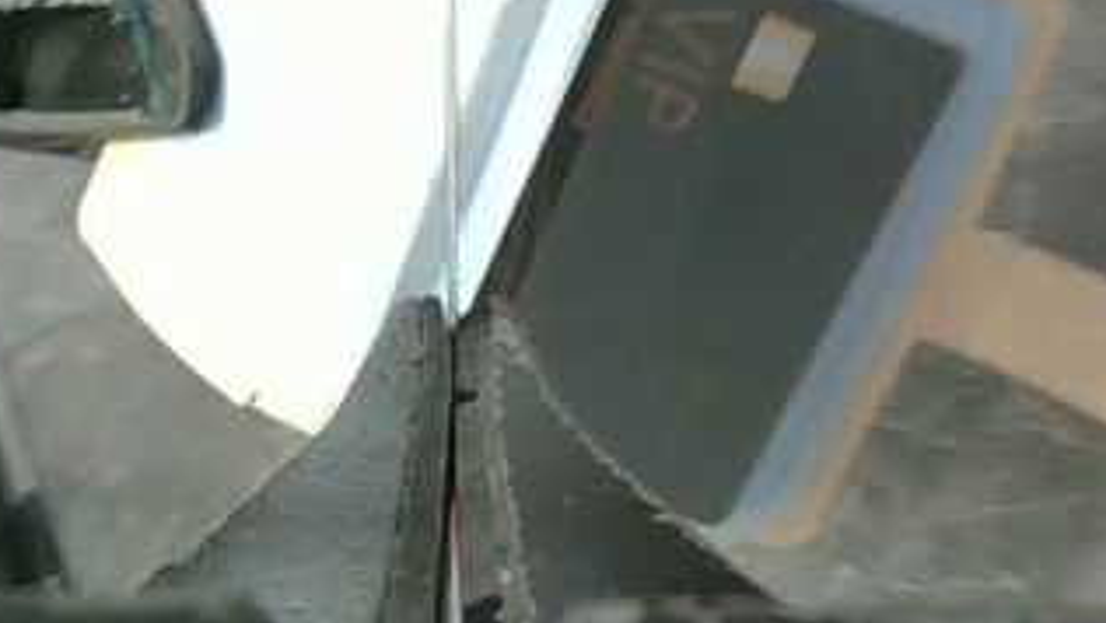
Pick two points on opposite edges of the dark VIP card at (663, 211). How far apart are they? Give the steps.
Actual size: about 4.3 cm
Endpoints: (545, 158), (845, 293)
Size in pixels = sqrt((845 - 545)^2 + (293 - 158)^2) = 329 px
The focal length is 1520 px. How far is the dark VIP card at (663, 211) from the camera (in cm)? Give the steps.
Depth = focal length * actual size / size in pixels = 1520 * 4.3 / 329 = 19.9 cm
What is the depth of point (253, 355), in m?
0.230
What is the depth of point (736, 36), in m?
0.193
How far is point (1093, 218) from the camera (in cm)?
27.9
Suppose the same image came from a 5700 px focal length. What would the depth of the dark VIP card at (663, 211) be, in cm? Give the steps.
Depth = focal length * actual size / size in pixels = 5700 * 4.3 / 329 = 74.5 cm
